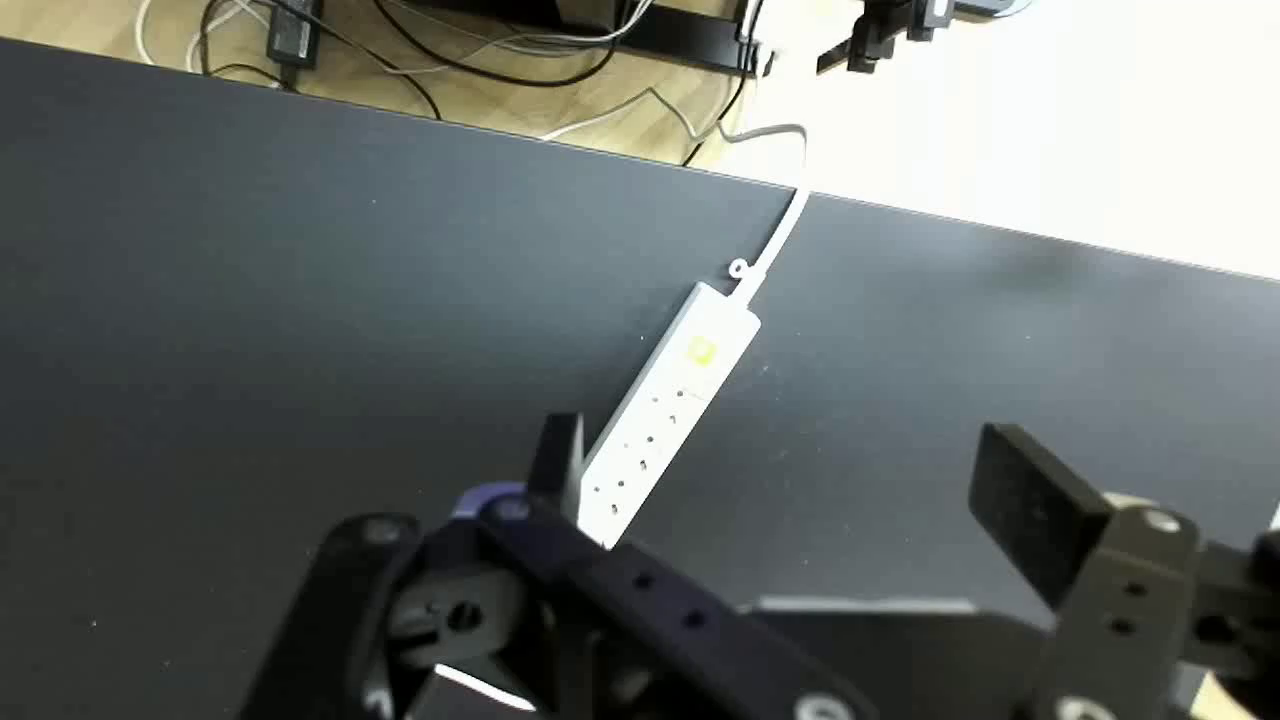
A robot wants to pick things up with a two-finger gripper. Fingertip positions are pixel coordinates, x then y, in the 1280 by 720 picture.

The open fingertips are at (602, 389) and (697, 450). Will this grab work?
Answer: Yes

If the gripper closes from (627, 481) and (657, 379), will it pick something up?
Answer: No

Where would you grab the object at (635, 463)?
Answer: [[617, 384], [698, 430]]

